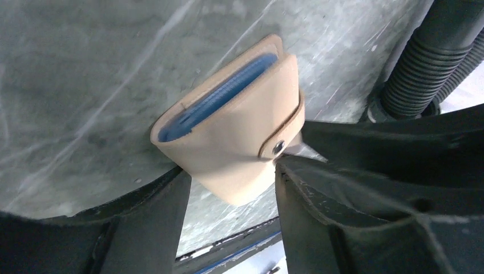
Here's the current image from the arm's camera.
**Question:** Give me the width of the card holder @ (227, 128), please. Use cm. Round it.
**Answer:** 7 centimetres.

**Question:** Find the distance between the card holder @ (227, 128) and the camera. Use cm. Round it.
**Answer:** 11 centimetres.

